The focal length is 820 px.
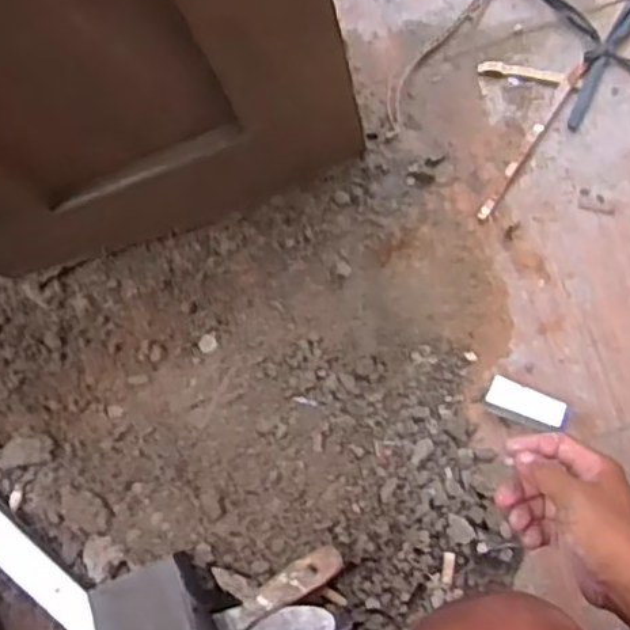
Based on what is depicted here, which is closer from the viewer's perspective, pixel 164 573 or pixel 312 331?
pixel 164 573

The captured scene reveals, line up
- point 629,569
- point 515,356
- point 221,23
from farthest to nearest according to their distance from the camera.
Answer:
1. point 515,356
2. point 221,23
3. point 629,569

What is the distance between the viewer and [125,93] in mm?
599

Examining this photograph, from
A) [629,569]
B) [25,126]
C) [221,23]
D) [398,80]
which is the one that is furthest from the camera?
[398,80]

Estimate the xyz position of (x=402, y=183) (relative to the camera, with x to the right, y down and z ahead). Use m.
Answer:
(0.084, -0.124, 0.781)

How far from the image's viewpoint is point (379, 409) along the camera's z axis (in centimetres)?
72.6

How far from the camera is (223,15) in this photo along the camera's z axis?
532mm

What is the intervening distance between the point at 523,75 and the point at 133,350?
0.451m

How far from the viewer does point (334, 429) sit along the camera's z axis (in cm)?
70.1

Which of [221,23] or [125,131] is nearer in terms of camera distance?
[221,23]

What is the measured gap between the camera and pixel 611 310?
2.404 ft

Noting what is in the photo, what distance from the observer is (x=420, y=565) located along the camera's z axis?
673 mm

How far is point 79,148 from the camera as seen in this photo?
64.6cm

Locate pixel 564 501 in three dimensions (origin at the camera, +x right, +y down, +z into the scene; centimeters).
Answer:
(16.1, 12.1, 51.6)

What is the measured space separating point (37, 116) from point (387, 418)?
0.367 m

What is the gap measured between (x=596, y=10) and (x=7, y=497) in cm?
69.9

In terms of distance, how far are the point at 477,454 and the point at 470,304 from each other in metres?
0.138

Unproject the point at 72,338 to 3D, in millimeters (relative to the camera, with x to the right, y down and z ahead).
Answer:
(-220, 22, 772)

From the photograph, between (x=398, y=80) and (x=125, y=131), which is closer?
(x=125, y=131)

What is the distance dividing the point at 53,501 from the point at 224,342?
7.81 inches

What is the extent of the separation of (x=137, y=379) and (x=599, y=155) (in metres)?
0.477

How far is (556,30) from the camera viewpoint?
0.795 m

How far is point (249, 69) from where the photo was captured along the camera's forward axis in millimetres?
597
